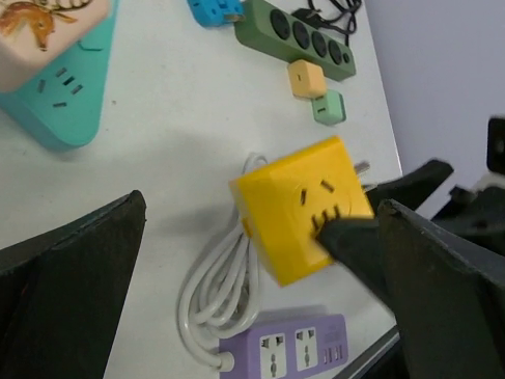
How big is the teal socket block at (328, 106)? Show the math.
Physical size ≈ 4.5 cm
Endpoints: (326, 93), (331, 125)
Apparent size = √((331 - 326)² + (125 - 93)²) = 32 px
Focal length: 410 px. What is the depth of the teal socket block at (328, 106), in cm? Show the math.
Distance = focal length · physical size / apparent size = 410 · 4.5 / 32 = 57.7 cm
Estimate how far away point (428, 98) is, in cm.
83.0
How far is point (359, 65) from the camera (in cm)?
72.2
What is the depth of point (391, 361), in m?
0.534
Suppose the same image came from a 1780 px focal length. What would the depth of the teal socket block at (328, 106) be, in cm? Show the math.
Distance = focal length · physical size / apparent size = 1780 · 4.5 / 32 = 250.3 cm
